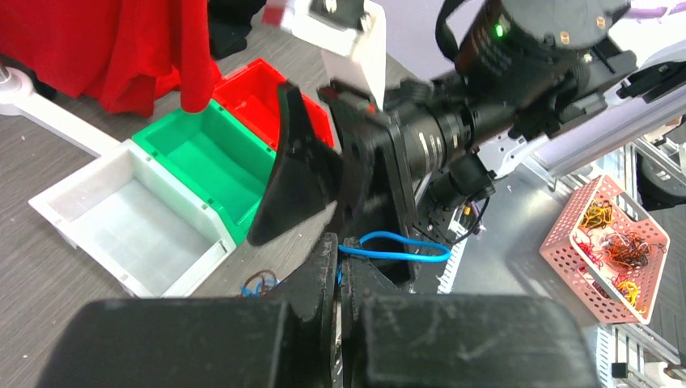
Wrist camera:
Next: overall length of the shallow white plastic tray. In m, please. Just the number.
0.183
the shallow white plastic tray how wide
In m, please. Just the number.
0.120
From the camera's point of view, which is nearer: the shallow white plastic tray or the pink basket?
shallow white plastic tray
